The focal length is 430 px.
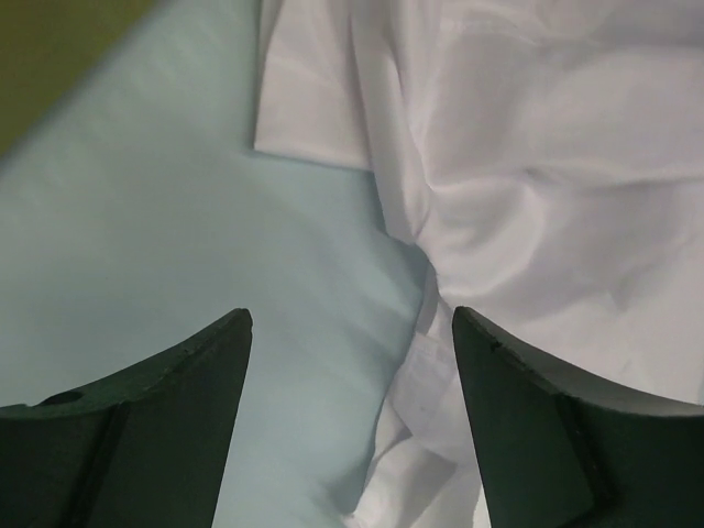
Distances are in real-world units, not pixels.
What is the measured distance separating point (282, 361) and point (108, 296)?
104mm

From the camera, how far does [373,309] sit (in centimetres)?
26.8

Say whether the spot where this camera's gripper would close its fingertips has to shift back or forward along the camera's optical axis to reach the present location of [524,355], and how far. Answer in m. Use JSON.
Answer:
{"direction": "back", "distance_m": 0.053}

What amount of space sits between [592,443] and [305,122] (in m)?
0.229

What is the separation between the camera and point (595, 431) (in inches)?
2.41

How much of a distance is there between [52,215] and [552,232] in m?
0.304

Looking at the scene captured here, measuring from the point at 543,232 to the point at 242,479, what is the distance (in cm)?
25.0

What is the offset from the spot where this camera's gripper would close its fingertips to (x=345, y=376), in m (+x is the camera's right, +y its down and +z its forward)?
(-0.003, 0.056, 0.117)

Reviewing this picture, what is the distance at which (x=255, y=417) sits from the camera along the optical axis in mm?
257

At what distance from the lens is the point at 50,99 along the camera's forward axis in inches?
8.72

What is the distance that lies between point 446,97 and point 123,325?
0.773 feet

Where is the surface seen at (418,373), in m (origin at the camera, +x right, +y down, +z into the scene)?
(0.038, 0.068, 0.253)

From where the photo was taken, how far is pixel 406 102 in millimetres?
263

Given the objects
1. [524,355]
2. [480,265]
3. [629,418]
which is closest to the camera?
[629,418]

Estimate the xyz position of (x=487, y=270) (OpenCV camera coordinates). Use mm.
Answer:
(87, 7, 278)

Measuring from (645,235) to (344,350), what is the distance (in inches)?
9.09

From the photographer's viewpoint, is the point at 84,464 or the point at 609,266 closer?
the point at 84,464

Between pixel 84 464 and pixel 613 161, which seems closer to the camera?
pixel 84 464

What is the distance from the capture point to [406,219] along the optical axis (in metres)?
0.263

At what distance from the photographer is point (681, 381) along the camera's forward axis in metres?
0.314

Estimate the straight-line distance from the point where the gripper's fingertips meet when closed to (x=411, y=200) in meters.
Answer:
0.129

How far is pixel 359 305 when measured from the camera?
266 millimetres

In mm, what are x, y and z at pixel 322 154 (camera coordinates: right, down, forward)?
(-19, -63, 256)

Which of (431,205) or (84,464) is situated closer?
(84,464)

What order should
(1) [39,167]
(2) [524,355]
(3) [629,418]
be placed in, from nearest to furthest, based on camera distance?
(3) [629,418]
(2) [524,355]
(1) [39,167]

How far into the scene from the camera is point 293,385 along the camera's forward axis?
26.0cm

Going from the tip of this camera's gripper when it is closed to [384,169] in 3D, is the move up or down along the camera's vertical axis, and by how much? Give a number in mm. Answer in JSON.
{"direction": "up", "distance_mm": 72}
